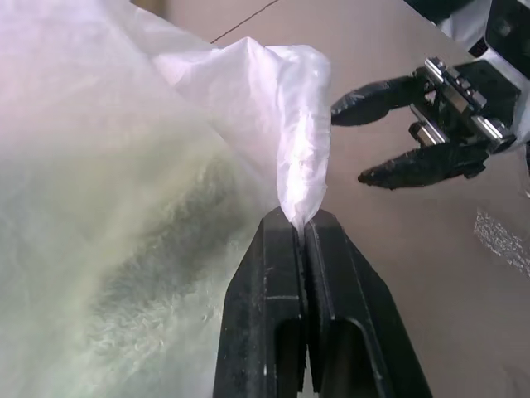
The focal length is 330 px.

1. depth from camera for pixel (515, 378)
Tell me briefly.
The z-distance from the camera to pixel (515, 378) is 23.9 cm.
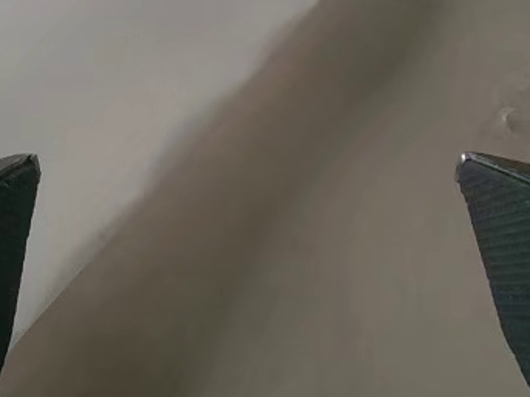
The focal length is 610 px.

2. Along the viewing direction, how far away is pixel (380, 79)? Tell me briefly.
Pixel (380, 79) has a depth from the camera of 19.6 cm.
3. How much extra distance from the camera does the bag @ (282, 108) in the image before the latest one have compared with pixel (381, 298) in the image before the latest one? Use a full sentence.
The depth gap between pixel (381, 298) in the image before the latest one and the farther bag @ (282, 108) in the image before the latest one is 4.5 cm.
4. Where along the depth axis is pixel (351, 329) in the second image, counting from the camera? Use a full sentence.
In camera coordinates, pixel (351, 329) in the second image has a depth of 14.6 cm.
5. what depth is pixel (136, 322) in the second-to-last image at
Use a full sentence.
Relative to the camera, pixel (136, 322) in the second-to-last image sits at a depth of 9.3 cm.
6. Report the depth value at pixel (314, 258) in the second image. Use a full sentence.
The range from the camera to pixel (314, 258) in the second image is 15.3 cm.
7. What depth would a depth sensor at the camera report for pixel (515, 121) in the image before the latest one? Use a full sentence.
Pixel (515, 121) in the image before the latest one is at a depth of 18.9 cm.
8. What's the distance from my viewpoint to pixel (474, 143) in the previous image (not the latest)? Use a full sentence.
The estimated depth of pixel (474, 143) in the previous image (not the latest) from the camera is 18.5 cm.
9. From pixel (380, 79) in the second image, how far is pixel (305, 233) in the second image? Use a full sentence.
The distance of pixel (380, 79) in the second image from pixel (305, 233) in the second image is about 6.7 cm.
